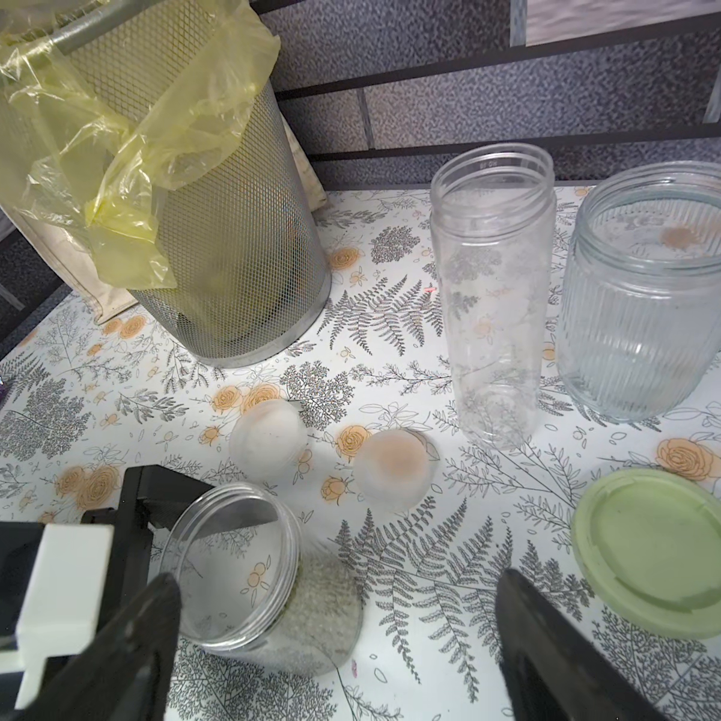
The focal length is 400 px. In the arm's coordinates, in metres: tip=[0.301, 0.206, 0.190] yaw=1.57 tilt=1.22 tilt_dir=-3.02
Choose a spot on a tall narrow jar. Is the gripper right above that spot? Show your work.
Tall narrow jar: at (492, 191)
Going straight down, the gripper lands at: (435, 689)
Gap right in the picture ≈ 0.074 m
Gap up in the picture ≈ 0.155 m
Picture right, in the arm's axes = (cos(yaw), sin(yaw)) = (cos(1.57), sin(1.57)) = (0.001, 1.000)
Picture up, in the arm's axes = (-sin(yaw), cos(yaw)) = (-1.000, 0.001)
Move = gap right × picture right + gap up × picture up = 0.074 × (0.001, 1.000) + 0.155 × (-1.000, 0.001) = (-0.155, 0.074) m
New position = tip + move = (0.301, 0.206) + (-0.155, 0.074) = (0.146, 0.280) m
Length of the move = √((-0.155)² + 0.074²) = 0.172 m
Lined up (within 0.02 m)? 0.172 ≥ 0.02, so no
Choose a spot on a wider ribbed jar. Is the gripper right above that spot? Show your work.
Wider ribbed jar: at (676, 226)
Going straight down, the gripper lands at: (435, 689)
Gap right in the picture ≈ 0.166 m
Gap up in the picture ≈ 0.163 m
Picture right, in the arm's axes = (cos(yaw), sin(yaw)) = (cos(1.57), sin(1.57)) = (0.001, 1.000)
Picture up, in the arm's axes = (-sin(yaw), cos(yaw)) = (-1.000, 0.001)
Move = gap right × picture right + gap up × picture up = 0.166 × (0.001, 1.000) + 0.163 × (-1.000, 0.001) = (-0.163, 0.166) m
New position = tip + move = (0.301, 0.206) + (-0.163, 0.166) = (0.138, 0.372) m
Length of the move = √((-0.163)² + 0.166²) = 0.233 m
Lined up (within 0.02 m)? 0.233 ≥ 0.02, so no
